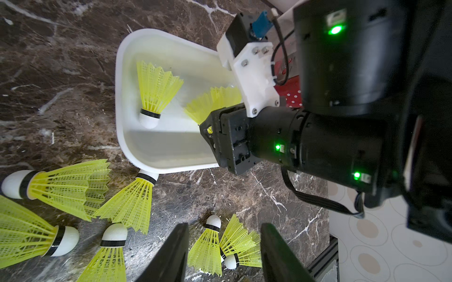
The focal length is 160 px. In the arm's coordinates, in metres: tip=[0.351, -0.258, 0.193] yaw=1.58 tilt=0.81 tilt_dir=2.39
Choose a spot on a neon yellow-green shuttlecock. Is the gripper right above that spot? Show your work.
Neon yellow-green shuttlecock: at (204, 259)
Going straight down, the gripper lands at: (153, 184)
Error right in the image: about 0.066 m
Error up in the image: about -0.104 m
Image right, in the arm's axes = (cos(yaw), sin(yaw)) = (cos(1.58), sin(1.58)) = (-0.009, 1.000)
Image up, in the arm's axes = (-sin(yaw), cos(yaw)) = (-1.000, -0.009)
Move = error right * image right + error up * image up = 0.066 * (-0.009, 1.000) + (-0.104) * (-1.000, -0.009) = (0.103, 0.067) m
Goal = tip + move = (0.351, -0.258) + (0.103, 0.067) = (0.454, -0.191) m
Length of the move = sqrt(0.103^2 + 0.067^2) = 0.123 m
Lined up (within 0.02 m)? 0.123 >= 0.02, so no
